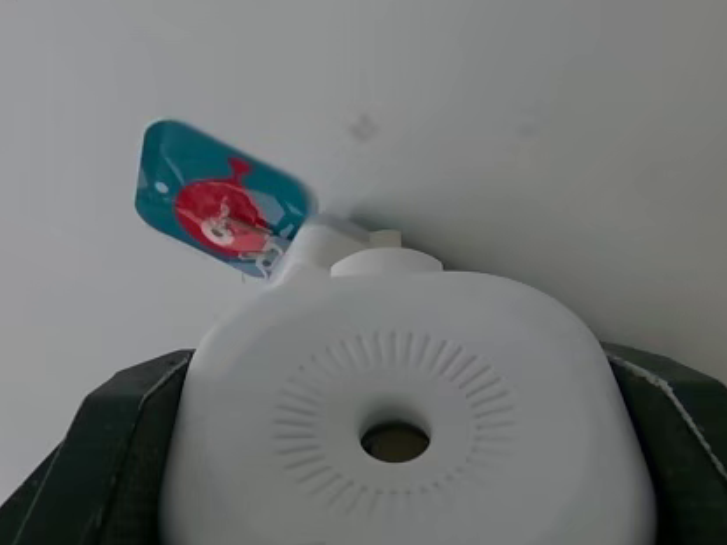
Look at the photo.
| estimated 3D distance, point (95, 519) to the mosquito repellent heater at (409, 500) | 3.2 cm |
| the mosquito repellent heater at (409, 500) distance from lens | 7.3 cm |
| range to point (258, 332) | 9.1 cm |
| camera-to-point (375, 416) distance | 8.5 cm |
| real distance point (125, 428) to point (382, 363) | 3.3 cm |
